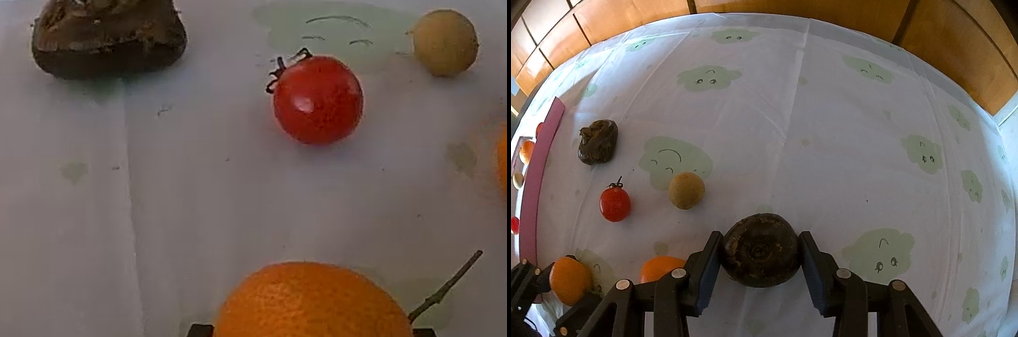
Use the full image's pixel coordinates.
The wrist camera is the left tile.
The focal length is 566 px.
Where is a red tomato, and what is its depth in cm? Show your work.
Pixel: (316, 102)
Opposite edges: (274, 115), (358, 79)
Span in pixels = sqrt((358 - 274)^2 + (115 - 79)^2) = 91 px
True span ≈ 2.6 cm
Depth = focal length * true span / span in pixels = 566 * 2.6 / 91 = 16.2 cm
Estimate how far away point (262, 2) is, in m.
0.209
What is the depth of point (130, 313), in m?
0.129
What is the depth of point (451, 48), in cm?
18.6
